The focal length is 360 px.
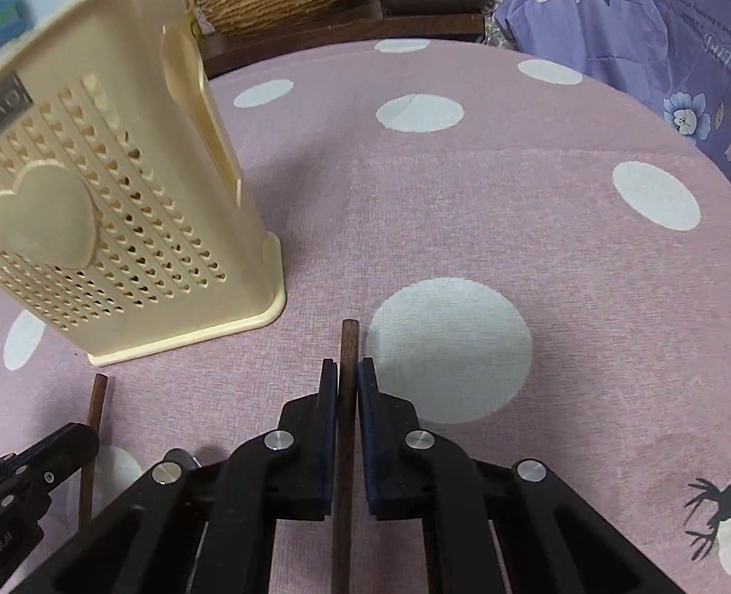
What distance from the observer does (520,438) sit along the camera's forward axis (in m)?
0.122

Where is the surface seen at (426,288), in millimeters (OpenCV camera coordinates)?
(28, -4, 168)

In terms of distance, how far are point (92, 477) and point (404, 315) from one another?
0.179 m

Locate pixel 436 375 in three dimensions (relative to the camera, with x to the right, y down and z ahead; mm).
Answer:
(29, 32, 143)

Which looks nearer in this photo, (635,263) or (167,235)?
(167,235)

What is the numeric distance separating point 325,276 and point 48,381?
204 millimetres

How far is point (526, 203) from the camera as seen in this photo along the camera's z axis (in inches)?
7.40

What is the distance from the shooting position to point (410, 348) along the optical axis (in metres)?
0.152

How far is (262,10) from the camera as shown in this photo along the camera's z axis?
0.505 metres

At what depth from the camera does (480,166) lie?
21.2cm

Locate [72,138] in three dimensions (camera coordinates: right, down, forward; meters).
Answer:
(-0.086, -0.046, 0.073)

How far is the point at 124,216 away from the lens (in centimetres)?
10.4

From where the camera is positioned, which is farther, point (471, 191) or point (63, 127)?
point (471, 191)

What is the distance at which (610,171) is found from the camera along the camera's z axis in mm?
193

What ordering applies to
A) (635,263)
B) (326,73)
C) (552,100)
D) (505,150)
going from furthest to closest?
(326,73)
(552,100)
(505,150)
(635,263)

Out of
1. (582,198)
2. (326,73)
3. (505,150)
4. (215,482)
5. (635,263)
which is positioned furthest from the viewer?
(326,73)

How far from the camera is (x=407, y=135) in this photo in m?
0.244

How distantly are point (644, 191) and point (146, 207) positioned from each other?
271 millimetres

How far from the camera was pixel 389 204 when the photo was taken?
0.669 feet

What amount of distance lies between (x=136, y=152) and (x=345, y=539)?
14.6 centimetres

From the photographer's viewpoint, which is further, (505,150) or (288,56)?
(288,56)

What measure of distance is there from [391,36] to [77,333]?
2.060 ft

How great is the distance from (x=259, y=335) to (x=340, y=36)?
584 millimetres
